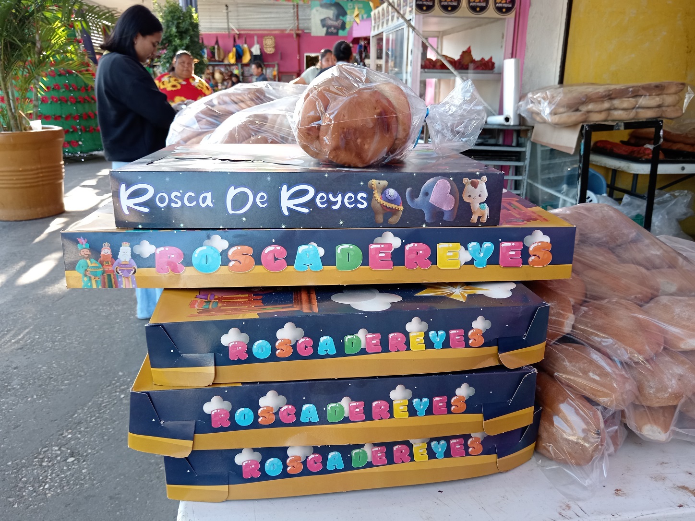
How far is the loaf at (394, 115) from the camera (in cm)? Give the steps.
Endpoints: (296, 103), (481, 127)
Actual size ≈ 27.3 cm
Size in the image = √((481 − 296)² + (127 − 103)²) = 187 px
Focal length ≈ 540 px
Depth = focal length × actual size / size in the image = 540 × 27.3 / 187 = 78.8 cm
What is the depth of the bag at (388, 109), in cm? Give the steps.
Endpoints: (295, 106), (480, 130)
Actual size ≈ 27.2 cm
Size in the image = √((480 − 295)² + (130 − 106)²) = 187 px
Depth = focal length × actual size / size in the image = 540 × 27.2 / 187 = 78.5 cm
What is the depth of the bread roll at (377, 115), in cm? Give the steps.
Endpoints: (295, 107), (480, 131)
Actual size ≈ 27.1 cm
Size in the image = √((480 − 295)² + (131 − 107)²) = 187 px
Depth = focal length × actual size / size in the image = 540 × 27.1 / 187 = 78.3 cm
